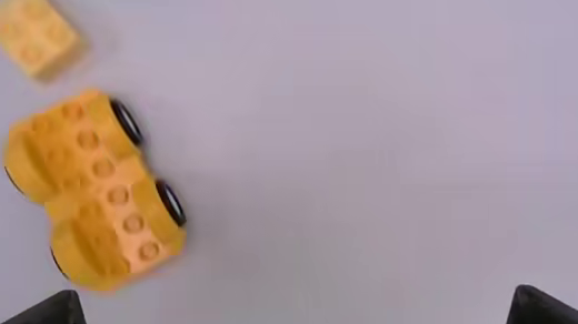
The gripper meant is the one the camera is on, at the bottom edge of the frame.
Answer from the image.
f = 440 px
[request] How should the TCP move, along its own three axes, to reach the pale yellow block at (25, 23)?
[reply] 13.6 cm left / 3.7 cm up / 15.1 cm forward
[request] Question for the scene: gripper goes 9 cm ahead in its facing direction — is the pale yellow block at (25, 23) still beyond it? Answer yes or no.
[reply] yes
